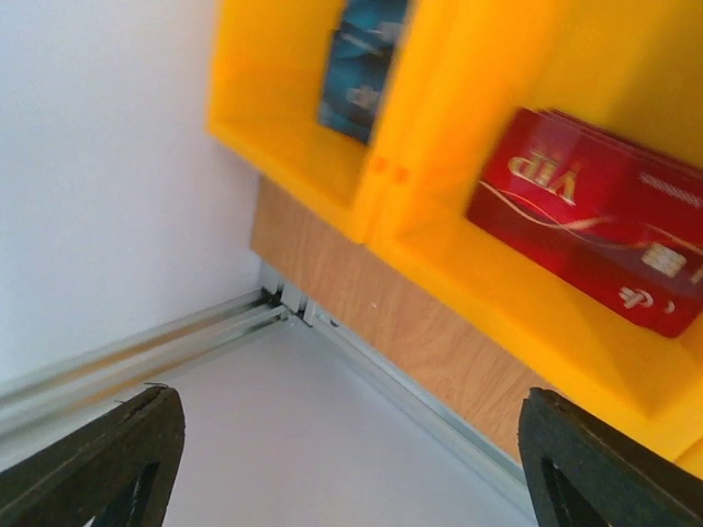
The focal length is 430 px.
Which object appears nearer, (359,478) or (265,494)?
(265,494)

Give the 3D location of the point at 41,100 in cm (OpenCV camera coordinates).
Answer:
(-14.6, -7.6, 20.2)

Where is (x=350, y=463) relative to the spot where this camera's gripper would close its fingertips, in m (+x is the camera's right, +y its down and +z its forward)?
(0.001, 0.108, 0.202)

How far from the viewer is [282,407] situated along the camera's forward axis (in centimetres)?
32.3

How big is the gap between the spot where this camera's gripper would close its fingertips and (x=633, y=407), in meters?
0.087

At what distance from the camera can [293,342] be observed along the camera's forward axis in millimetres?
382

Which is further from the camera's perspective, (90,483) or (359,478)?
(359,478)

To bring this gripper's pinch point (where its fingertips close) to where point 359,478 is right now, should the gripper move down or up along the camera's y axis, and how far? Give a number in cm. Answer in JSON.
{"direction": "down", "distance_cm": 11.4}

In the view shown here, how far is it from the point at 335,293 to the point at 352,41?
0.161 meters

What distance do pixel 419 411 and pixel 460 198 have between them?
186 millimetres

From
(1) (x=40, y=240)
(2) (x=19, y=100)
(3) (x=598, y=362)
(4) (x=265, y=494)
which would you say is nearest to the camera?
(3) (x=598, y=362)

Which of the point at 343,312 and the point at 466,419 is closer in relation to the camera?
the point at 466,419

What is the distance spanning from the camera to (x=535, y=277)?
0.176 metres

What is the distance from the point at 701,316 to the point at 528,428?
0.110 m

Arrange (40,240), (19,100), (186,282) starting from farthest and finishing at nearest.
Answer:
(186,282) > (40,240) > (19,100)

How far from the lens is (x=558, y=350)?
0.137 meters

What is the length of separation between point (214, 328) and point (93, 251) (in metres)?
0.122

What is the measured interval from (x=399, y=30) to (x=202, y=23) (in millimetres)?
112

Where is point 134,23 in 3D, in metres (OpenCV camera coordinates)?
(-0.108, -0.120, 0.215)

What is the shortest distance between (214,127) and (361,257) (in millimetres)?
118

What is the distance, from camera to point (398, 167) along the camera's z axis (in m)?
0.156

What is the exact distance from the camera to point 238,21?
202 mm

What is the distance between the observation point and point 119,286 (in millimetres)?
287

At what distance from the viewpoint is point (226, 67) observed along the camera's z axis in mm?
210

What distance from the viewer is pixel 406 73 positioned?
0.142 metres

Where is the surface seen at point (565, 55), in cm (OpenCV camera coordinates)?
(9.0, -8.5, 17.7)

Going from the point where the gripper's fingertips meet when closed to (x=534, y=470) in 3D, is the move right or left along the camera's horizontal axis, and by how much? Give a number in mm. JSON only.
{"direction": "right", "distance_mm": 37}
